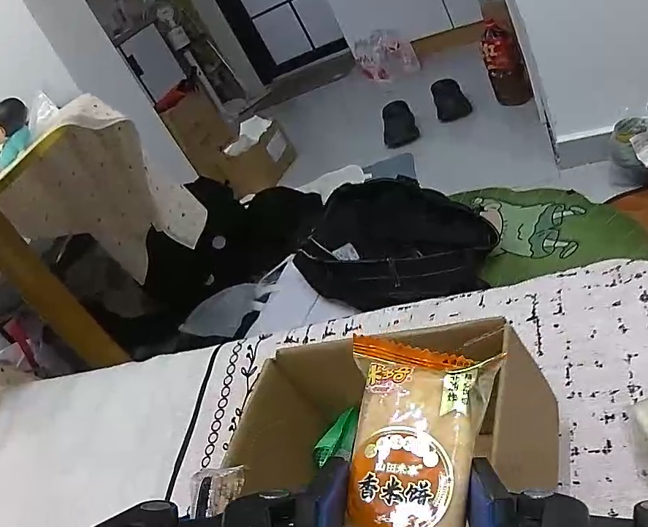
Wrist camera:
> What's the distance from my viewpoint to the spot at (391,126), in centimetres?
171.6 centimetres
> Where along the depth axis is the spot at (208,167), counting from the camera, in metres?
1.866 metres
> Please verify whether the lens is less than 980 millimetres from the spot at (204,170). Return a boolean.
False
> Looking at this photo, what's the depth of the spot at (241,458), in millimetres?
289 millimetres
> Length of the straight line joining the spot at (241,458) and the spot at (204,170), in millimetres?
1668 millimetres
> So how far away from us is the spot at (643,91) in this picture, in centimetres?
108.4 centimetres
